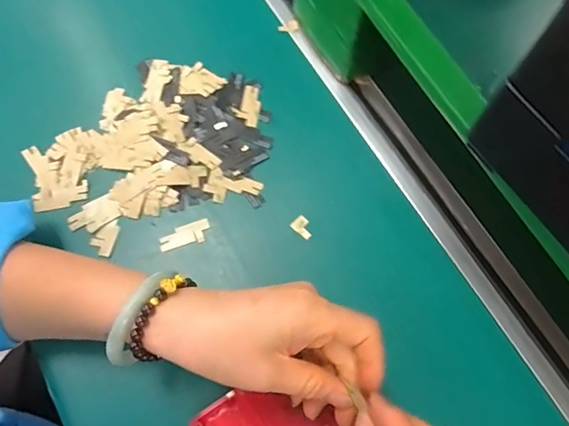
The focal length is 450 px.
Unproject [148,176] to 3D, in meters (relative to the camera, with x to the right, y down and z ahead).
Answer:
(-0.108, -0.029, 0.366)

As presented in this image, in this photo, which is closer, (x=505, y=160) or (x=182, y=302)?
(x=182, y=302)

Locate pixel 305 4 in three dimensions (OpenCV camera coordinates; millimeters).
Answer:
(19, -183, 403)

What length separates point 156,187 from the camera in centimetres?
36.4

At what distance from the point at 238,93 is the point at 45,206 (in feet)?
0.60

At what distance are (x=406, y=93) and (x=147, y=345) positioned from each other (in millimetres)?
370

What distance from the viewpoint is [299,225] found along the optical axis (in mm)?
362

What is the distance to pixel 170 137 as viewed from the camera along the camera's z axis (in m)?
0.38

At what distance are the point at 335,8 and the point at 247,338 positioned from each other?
26.6 cm

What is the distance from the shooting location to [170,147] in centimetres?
37.3

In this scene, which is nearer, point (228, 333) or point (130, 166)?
point (228, 333)

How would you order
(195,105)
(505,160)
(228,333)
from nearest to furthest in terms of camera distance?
1. (228,333)
2. (505,160)
3. (195,105)

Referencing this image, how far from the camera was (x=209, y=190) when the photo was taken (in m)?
0.37

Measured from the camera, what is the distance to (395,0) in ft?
1.00

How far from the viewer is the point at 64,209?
36.2cm

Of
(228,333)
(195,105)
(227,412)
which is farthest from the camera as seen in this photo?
(195,105)

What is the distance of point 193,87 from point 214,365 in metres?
0.26

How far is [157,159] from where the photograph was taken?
36.9 cm

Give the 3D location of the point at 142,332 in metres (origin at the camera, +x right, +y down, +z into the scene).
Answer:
(-0.075, 0.064, 0.241)

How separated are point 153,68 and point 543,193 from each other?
343 mm

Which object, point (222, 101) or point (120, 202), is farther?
point (222, 101)

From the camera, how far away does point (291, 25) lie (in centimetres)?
42.9

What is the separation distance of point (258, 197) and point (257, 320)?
0.15m
